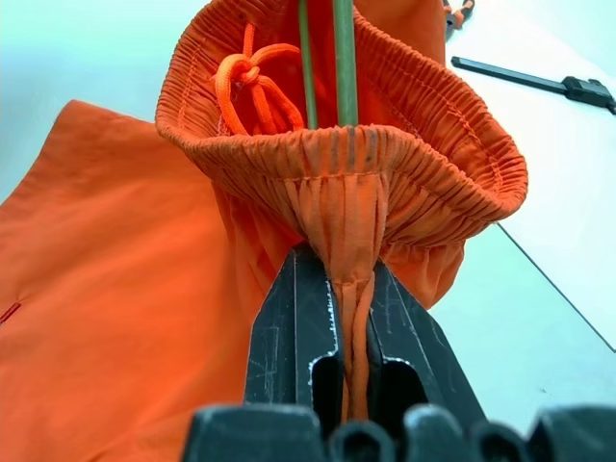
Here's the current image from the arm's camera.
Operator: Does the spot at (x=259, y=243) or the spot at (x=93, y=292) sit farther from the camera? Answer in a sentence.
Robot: Measured from the camera, the farther of the spot at (x=259, y=243) and the spot at (x=93, y=292) is the spot at (x=93, y=292).
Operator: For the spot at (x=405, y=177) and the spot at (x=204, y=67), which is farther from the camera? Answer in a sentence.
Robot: Measured from the camera, the farther of the spot at (x=405, y=177) and the spot at (x=204, y=67) is the spot at (x=204, y=67).
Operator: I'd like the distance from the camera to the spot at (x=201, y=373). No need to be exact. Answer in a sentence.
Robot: Seen from the camera, the spot at (x=201, y=373) lies at a depth of 0.18 m.
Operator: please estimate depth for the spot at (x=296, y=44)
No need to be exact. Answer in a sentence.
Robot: The distance from the camera to the spot at (x=296, y=44) is 0.14 m.
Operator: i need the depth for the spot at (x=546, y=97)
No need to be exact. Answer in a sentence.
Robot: The distance between the lens and the spot at (x=546, y=97) is 0.48 m.
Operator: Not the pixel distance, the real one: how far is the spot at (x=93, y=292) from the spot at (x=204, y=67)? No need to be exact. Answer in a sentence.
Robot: Measured in 3D, the distance from the spot at (x=93, y=292) to the spot at (x=204, y=67) is 0.14 m.
